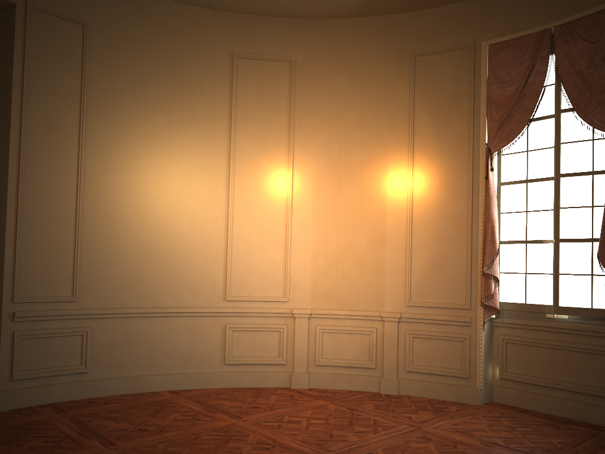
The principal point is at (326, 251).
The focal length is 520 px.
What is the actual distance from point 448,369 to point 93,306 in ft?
12.2

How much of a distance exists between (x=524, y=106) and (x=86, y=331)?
490 centimetres

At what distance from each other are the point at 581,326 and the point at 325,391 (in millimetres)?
2691

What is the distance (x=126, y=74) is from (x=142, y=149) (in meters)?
0.79

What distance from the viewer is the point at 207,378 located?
19.0 ft

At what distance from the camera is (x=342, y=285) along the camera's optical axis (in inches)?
234

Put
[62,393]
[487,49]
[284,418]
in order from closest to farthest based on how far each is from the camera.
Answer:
[284,418] → [62,393] → [487,49]

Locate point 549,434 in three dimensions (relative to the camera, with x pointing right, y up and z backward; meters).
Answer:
(1.88, -1.55, -4.44)

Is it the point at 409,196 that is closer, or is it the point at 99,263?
the point at 99,263

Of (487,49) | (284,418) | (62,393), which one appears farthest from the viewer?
(487,49)

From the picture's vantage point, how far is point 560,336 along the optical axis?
505 centimetres

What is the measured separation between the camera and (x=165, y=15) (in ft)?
18.8

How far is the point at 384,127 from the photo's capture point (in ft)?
19.4

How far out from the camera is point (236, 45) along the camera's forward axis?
5.99 meters

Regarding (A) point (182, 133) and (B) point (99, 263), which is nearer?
(B) point (99, 263)

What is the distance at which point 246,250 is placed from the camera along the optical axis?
5.95 metres

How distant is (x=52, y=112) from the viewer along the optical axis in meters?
5.07

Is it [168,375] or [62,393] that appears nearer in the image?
[62,393]

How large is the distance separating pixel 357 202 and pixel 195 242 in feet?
6.15

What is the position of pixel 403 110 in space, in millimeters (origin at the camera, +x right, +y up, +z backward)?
(856, 1576, -5861)

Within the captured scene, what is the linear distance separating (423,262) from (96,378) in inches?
142

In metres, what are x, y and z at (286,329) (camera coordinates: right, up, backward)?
(-0.45, -0.89, -5.94)

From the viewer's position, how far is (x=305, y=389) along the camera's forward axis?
584 cm
